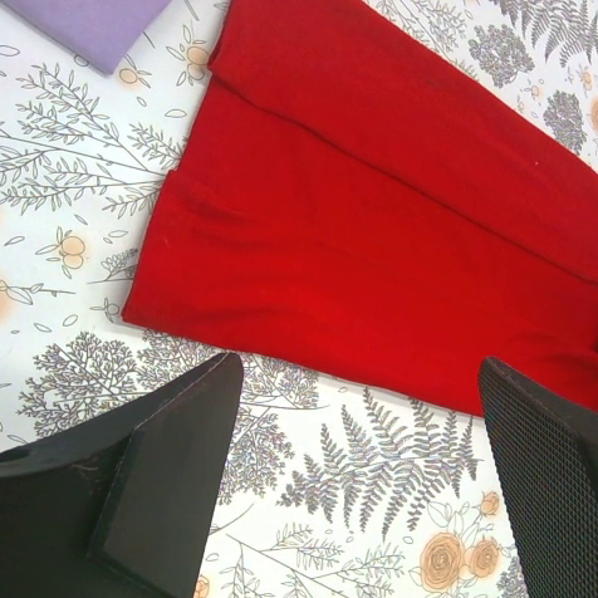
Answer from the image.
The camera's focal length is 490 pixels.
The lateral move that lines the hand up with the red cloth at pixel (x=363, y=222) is 0.1 inches right.
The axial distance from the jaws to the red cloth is 6.7 inches.
